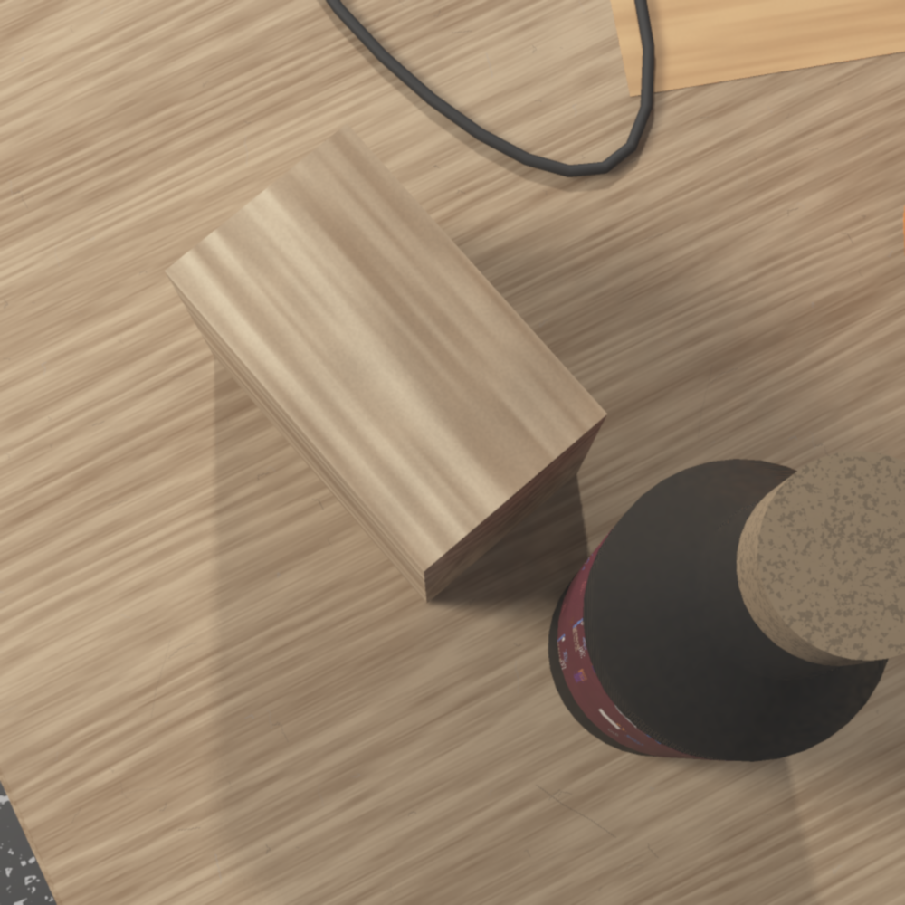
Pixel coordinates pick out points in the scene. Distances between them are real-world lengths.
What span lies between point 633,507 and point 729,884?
0.168 m

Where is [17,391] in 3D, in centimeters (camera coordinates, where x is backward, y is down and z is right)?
(-47.3, -1.8, -12.5)

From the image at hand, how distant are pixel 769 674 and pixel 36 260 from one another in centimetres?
28.3

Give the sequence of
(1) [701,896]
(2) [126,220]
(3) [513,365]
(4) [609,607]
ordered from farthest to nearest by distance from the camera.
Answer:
(2) [126,220] → (1) [701,896] → (3) [513,365] → (4) [609,607]

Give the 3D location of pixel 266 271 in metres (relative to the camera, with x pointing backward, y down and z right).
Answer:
(-0.390, -0.043, -0.044)

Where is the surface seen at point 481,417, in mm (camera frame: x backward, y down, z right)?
(-384, -8, 7)

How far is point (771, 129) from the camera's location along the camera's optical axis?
0.489 m

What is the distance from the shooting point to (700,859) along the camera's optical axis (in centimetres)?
45.2

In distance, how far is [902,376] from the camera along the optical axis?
1.562ft

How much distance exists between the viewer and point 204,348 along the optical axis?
1.562 feet

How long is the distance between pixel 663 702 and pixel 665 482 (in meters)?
0.044

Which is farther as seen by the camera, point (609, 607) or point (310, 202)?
point (310, 202)

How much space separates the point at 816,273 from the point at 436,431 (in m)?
0.155

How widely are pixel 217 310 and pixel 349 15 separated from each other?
14.2cm

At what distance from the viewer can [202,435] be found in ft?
1.547

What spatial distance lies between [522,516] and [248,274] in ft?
0.363

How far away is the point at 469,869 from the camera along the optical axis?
17.75 inches

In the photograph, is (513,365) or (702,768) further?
(702,768)

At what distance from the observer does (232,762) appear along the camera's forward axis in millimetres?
456

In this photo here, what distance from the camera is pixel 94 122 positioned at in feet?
1.600

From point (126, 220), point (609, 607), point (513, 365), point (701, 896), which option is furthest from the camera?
point (126, 220)

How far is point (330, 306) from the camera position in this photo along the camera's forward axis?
1.275ft

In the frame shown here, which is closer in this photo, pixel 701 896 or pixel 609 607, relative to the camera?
pixel 609 607
